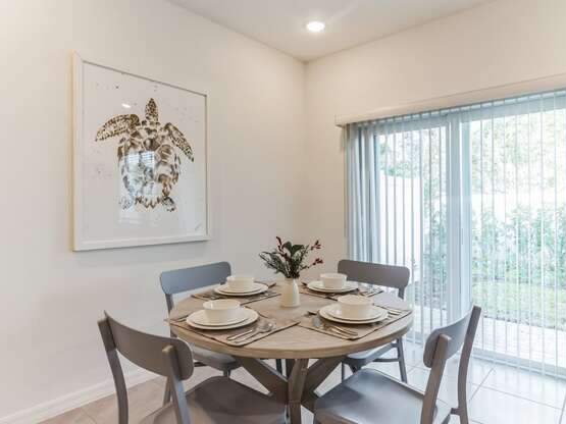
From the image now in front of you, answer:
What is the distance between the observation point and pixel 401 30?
2.97m

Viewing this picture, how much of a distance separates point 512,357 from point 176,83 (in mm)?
3074

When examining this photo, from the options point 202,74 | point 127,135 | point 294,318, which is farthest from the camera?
point 202,74

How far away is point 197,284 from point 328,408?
1.18 metres

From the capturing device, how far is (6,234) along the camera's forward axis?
1980mm

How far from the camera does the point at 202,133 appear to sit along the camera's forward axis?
2.79m

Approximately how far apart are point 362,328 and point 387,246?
5.98 feet

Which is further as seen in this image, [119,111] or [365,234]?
[365,234]

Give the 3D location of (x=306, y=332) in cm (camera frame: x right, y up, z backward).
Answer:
(9, -45, -137)

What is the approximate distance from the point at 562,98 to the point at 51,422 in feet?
11.8

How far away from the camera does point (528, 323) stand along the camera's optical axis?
244cm

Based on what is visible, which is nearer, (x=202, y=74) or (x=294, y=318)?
(x=294, y=318)

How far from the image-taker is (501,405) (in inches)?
84.4

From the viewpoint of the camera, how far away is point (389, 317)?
151cm

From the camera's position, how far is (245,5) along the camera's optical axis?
8.71 ft

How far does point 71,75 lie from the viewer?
217cm

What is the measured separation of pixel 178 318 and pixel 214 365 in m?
0.45

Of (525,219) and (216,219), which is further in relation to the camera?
(216,219)

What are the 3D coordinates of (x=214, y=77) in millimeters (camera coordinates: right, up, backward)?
(-528, 1043, -2897)

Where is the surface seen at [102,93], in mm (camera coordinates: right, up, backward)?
(-1085, 716, -2274)

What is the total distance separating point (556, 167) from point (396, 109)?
118cm

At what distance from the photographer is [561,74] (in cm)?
220

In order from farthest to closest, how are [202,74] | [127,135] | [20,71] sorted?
[202,74] > [127,135] > [20,71]
